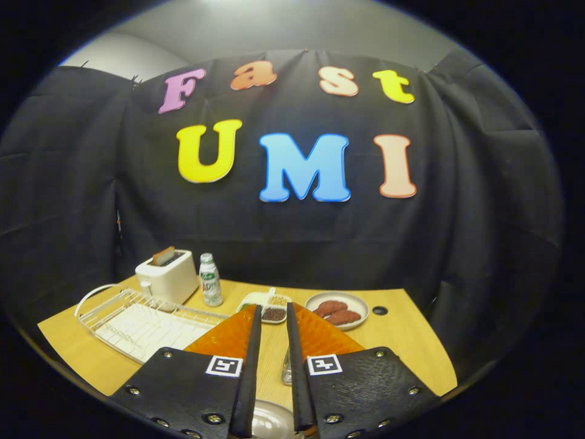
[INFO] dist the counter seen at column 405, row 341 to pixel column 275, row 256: 0.622 meters
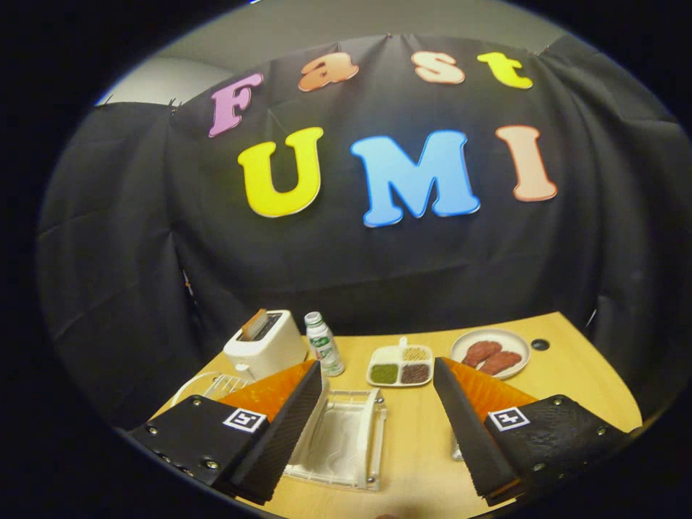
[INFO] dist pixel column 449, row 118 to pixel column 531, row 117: 0.339 meters
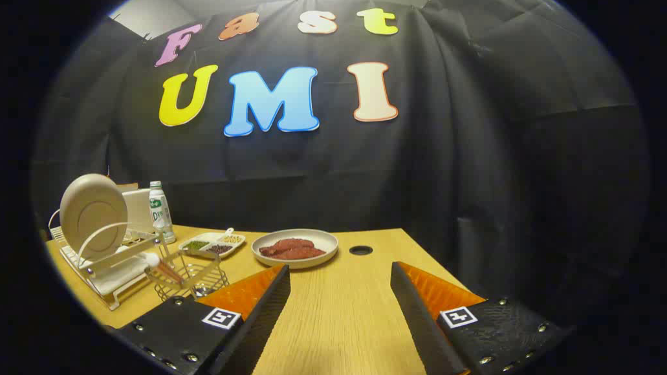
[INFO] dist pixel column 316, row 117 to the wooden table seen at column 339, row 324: 0.722 meters
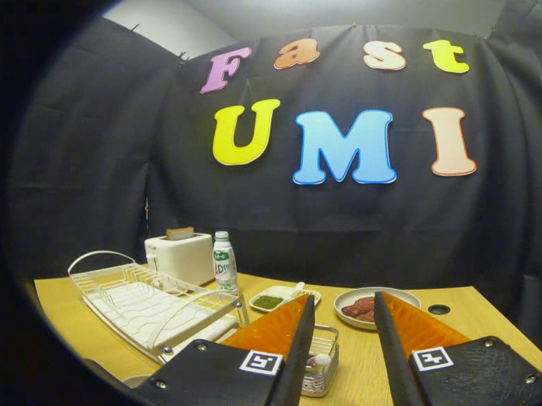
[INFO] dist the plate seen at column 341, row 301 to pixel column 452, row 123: 0.798 meters
